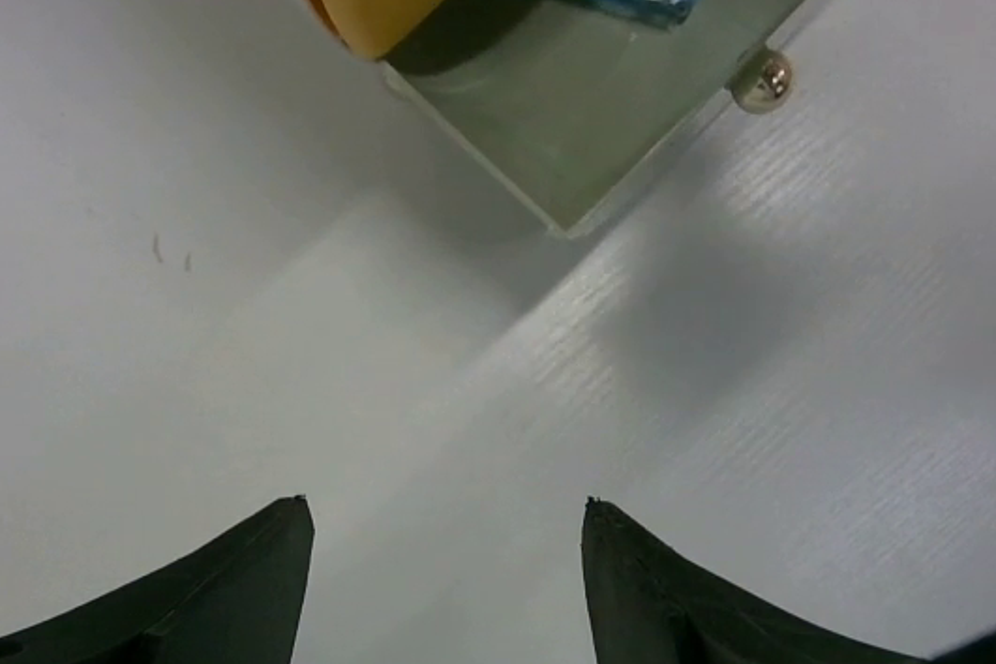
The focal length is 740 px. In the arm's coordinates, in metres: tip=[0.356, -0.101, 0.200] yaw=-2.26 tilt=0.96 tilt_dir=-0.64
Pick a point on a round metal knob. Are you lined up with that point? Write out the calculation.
Round metal knob: at (762, 83)
Where the gripper would land if lowered vertically: (489, 501)
Error right in the picture: about 0.110 m
Error up in the picture: about 0.156 m
Picture right, in the arm's axes = (cos(yaw), sin(yaw)) = (cos(-2.26), sin(-2.26)) = (-0.636, -0.772)
Picture up, in the arm's axes = (-sin(yaw), cos(yaw)) = (0.772, -0.636)
Move = error right * picture right + error up * picture up = 0.110 * (-0.636, -0.772) + 0.156 * (0.772, -0.636) = (0.050, -0.184) m
Target = tip + move = (0.356, -0.101) + (0.050, -0.184) = (0.406, -0.285) m
Length of the move = sqrt(0.050^2 + (-0.184)^2) = 0.191 m
Lined up (within 0.02 m)? 0.191 >= 0.02, so no
